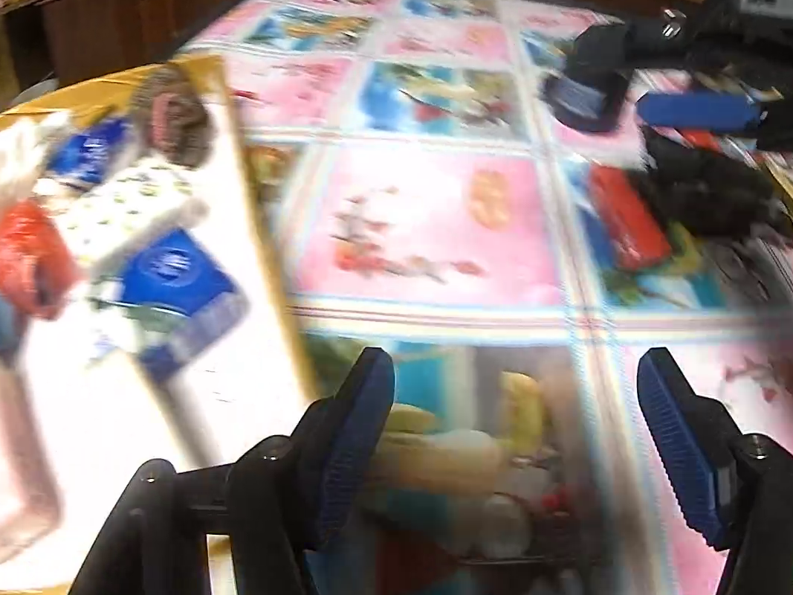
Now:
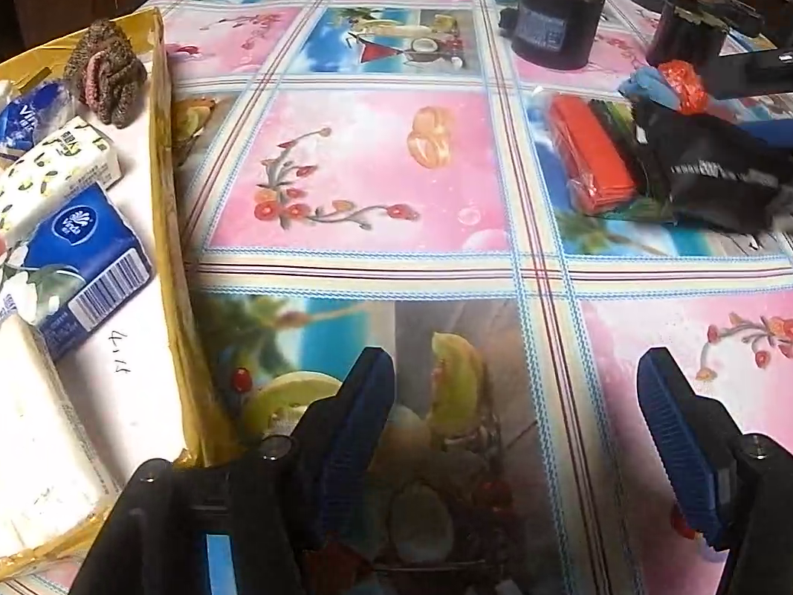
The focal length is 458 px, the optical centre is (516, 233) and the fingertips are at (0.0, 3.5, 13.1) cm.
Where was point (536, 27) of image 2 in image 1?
[576, 97]
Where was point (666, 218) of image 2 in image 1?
[690, 274]
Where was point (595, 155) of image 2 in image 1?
[630, 218]
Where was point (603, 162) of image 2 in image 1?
[636, 224]
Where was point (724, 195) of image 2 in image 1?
[739, 255]
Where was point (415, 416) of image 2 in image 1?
[489, 438]
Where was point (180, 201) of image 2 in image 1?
[265, 248]
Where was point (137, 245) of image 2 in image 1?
[230, 289]
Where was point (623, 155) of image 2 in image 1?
[654, 217]
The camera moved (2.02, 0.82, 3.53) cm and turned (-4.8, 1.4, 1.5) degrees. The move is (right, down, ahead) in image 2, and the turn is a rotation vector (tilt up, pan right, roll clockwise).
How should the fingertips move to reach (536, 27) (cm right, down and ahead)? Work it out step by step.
Match in image 1: (576, 97)
Lens distortion: small
Without the rotation = (576, 97) rotated by (4.8, -1.4, -1.5) degrees = (562, 53)
Shift in x = 562 − 536 = 26 px
Pixels from centre = 562 − 516 = 46 px
Depth = (focal length × move right − pixels from centre × move ahead) ÷ shift = (458 × 2.02 − 46 × 3.53) ÷ 26 = (925.16 − 162.38) ÷ 26 = 762.78 ÷ 26 = 29.3 cm
Right of the camera ≈ 1.4 cm
Down from the camera ≈ -14.2 cm
From the fingertips = (right, down, depth) − fingertips = (1.4, -14.2, 29.3) − (0.0, 3.5, 13.1) = (1.4, -17.7, 16.2) cm
If I closed now, would that point be between the fingertips? no
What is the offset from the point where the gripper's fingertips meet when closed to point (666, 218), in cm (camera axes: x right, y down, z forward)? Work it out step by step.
Match in image 1: (690, 274)
Lens distortion: too large to triangulate
Depth by eye ≈ 21.7 cm
Right of the camera ≈ 7.4 cm
Down from the camera ≈ -0.7 cm
From the fingertips = (right, down, depth) − fingertips = (7.4, -0.7, 21.7) − (0.0, 3.5, 13.1) = (7.4, -4.2, 8.6) cm
If I closed now, would that point be between the fingertips? no
